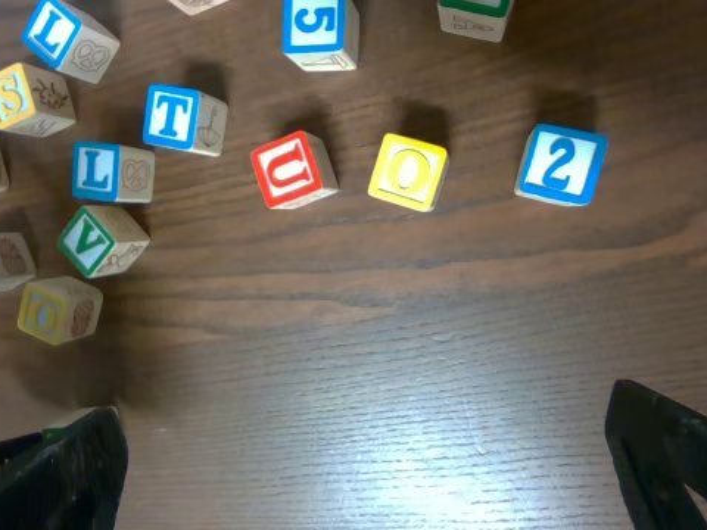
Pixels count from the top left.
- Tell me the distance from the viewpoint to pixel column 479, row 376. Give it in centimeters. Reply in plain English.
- From where the picture was taken, pixel column 479, row 376 is about 24.9 cm away.
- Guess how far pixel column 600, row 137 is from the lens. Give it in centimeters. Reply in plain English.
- The z-distance from the camera to pixel column 600, row 137 is 19.7 cm.
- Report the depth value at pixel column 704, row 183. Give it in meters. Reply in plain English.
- Seen from the camera, pixel column 704, row 183 lies at a depth of 0.217 m.
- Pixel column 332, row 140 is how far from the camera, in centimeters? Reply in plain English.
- Looking through the camera, pixel column 332, row 140 is about 25.4 cm away.
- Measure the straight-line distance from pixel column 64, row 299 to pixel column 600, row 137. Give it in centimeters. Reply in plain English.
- Taking depth into account, pixel column 64, row 299 and pixel column 600, row 137 are 28.7 cm apart.
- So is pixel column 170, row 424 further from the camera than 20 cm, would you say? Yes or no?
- yes
